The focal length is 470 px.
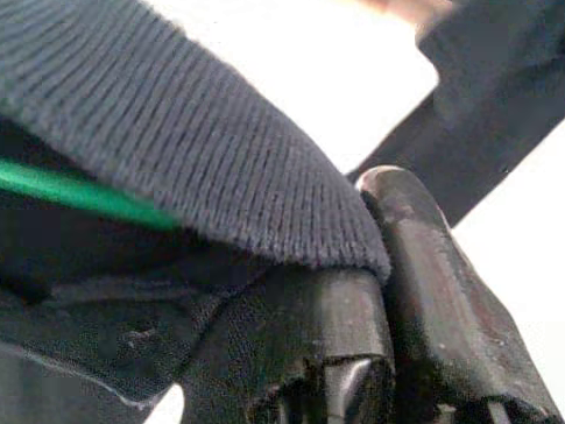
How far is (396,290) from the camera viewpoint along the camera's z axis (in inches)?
2.44

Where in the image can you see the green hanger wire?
(29, 178)

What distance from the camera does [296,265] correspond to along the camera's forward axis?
6.3cm

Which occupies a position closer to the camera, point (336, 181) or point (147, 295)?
point (336, 181)

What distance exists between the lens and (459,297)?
2.35 inches

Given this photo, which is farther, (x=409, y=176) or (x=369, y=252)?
(x=409, y=176)

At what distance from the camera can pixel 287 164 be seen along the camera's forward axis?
0.067 m

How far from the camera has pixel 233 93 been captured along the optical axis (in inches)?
2.69

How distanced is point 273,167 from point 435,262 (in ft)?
0.083

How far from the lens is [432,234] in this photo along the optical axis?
67mm

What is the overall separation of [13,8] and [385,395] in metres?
0.070

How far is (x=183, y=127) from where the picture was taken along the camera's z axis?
0.062 meters

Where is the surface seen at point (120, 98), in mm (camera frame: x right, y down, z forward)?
(-21, -15, 61)

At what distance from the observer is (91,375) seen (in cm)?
11.2

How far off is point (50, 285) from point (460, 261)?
0.315ft

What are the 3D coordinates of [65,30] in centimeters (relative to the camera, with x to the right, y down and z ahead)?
(-2.9, -2.4, 6.4)
